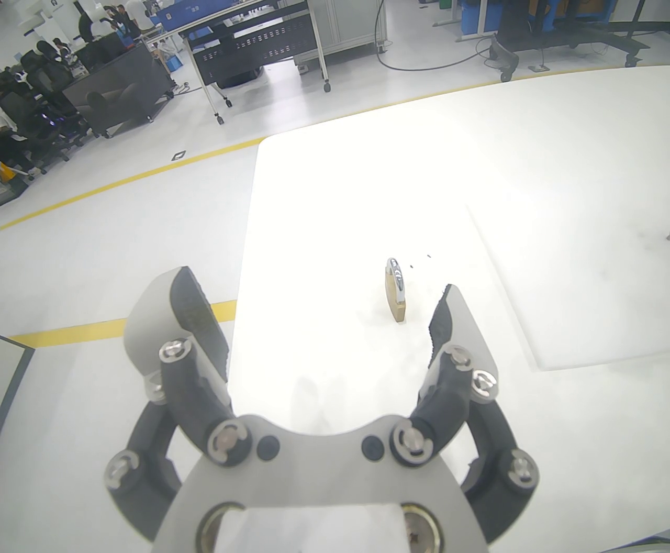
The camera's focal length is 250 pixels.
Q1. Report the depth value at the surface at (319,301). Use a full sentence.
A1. The distance from the camera to the surface at (319,301) is 10.8 inches.

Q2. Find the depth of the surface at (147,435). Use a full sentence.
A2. The camera is separated from the surface at (147,435) by 2.9 inches.

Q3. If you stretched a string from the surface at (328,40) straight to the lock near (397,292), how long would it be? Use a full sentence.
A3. As the crow flies, the surface at (328,40) to the lock near (397,292) is 125.5 inches.

